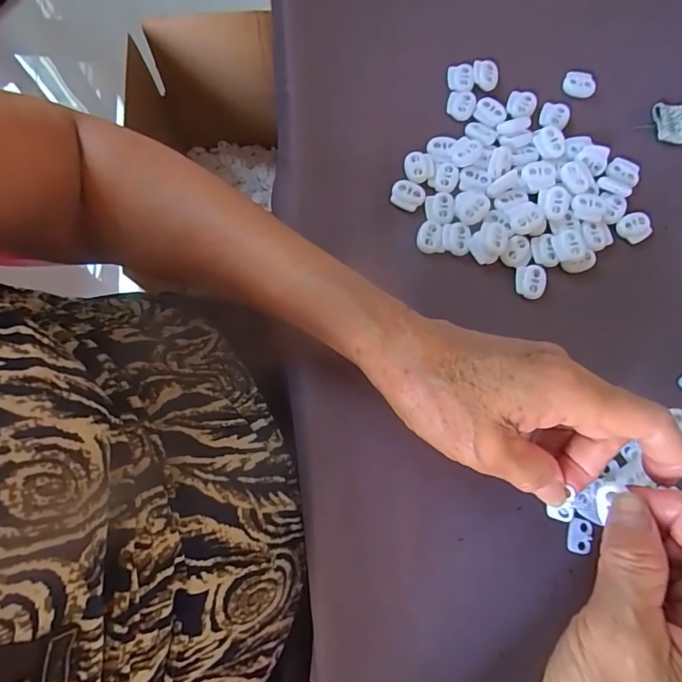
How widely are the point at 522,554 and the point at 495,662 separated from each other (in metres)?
0.057

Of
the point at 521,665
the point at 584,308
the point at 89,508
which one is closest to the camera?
the point at 89,508

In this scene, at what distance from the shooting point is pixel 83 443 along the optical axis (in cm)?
17.9

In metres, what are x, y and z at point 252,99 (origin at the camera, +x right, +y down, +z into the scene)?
(-0.142, -0.387, 0.739)

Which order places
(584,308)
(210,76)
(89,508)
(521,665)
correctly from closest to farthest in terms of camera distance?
(89,508) → (521,665) → (584,308) → (210,76)

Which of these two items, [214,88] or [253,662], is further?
[214,88]

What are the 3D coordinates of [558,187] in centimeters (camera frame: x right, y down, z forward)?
(14.3, -10.0, 30.3)

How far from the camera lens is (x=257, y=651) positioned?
0.262 m

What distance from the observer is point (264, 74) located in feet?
2.275

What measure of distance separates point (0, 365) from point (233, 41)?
25.15 inches

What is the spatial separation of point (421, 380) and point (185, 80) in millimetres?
701

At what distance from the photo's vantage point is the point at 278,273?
0.750ft

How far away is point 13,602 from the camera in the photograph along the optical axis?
0.150 metres

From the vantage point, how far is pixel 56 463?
164mm

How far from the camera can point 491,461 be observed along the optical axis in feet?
0.654

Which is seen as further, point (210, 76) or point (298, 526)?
point (210, 76)

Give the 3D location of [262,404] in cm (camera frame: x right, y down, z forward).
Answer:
(-5.3, 4.3, 30.8)

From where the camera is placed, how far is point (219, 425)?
27.6 cm

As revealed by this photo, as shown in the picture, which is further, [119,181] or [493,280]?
[493,280]

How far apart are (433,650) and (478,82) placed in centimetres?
36.4

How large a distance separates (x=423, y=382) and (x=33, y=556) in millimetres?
155

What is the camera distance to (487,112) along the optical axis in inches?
12.79
